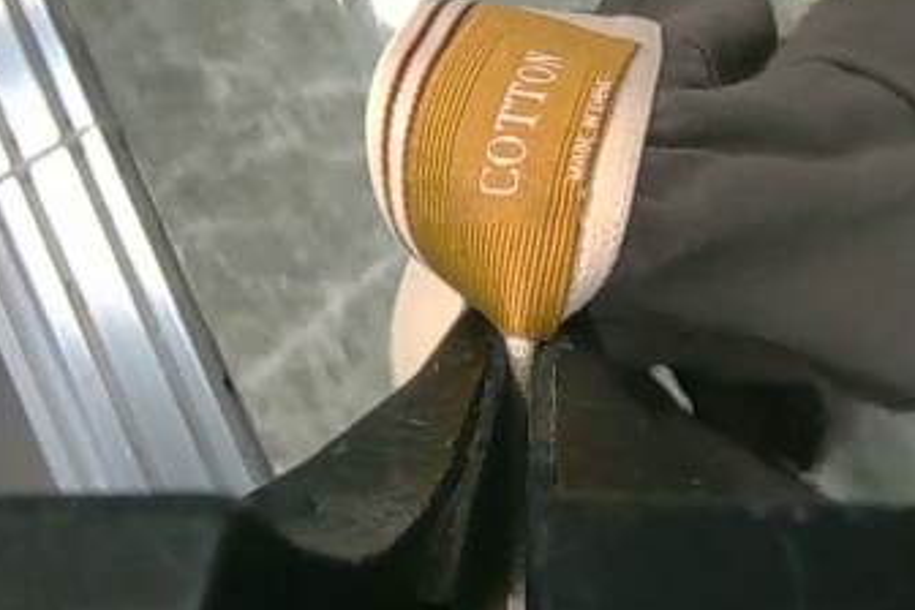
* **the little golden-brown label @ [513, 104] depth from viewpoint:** 12.9 centimetres
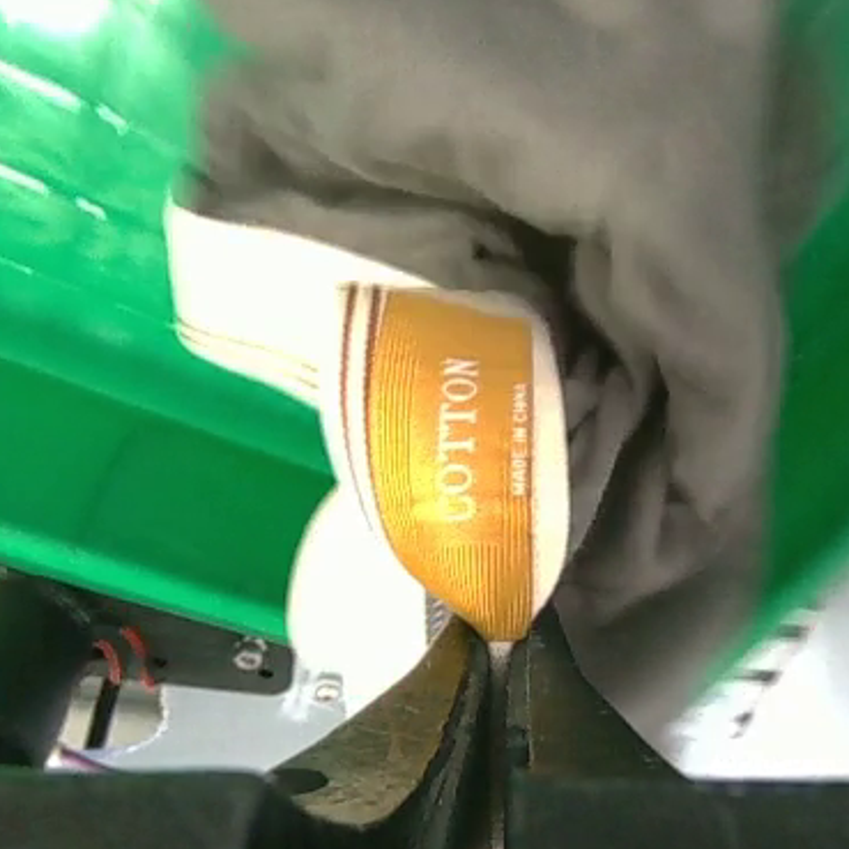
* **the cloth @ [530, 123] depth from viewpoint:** 16.9 centimetres
